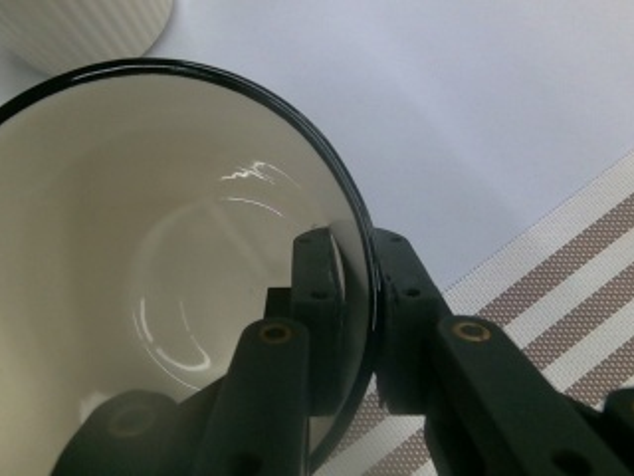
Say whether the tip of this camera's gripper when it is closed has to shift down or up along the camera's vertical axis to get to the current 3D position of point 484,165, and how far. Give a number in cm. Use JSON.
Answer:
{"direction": "up", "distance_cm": 3.9}

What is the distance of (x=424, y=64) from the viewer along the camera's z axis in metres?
0.208

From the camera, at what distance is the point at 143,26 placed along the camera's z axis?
0.198 m

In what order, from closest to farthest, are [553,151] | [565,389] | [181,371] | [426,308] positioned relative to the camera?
[426,308]
[181,371]
[565,389]
[553,151]

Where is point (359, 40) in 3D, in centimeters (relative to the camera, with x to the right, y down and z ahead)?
(2.1, -9.7, 21.1)

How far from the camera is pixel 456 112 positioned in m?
0.203

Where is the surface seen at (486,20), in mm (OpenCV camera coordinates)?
(83, -106, 212)

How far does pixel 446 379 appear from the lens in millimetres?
64

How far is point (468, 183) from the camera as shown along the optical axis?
0.642 feet

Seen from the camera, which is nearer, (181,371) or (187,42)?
(181,371)

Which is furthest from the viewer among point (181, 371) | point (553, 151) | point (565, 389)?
point (553, 151)

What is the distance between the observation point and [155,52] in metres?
0.213

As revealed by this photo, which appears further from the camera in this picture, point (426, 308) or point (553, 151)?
point (553, 151)

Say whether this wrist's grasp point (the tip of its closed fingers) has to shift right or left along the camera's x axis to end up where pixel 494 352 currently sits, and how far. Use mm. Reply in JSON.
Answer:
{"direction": "right", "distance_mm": 19}

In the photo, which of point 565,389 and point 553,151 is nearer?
point 565,389

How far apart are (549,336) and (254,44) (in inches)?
7.47

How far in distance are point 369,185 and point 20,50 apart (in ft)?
0.534

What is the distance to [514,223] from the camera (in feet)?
0.629

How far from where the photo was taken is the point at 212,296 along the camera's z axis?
0.529 ft

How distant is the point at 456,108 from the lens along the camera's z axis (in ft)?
0.666

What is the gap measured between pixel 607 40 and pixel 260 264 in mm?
197

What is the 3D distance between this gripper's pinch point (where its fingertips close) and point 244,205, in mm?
61

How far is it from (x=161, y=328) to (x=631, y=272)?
19.4 centimetres

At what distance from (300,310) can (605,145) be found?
191 mm

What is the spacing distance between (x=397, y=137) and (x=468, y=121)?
1.34 inches

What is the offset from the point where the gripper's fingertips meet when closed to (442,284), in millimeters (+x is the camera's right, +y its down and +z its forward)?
(48, 14, 75)

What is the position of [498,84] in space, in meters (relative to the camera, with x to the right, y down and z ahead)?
(0.086, -0.073, 0.205)
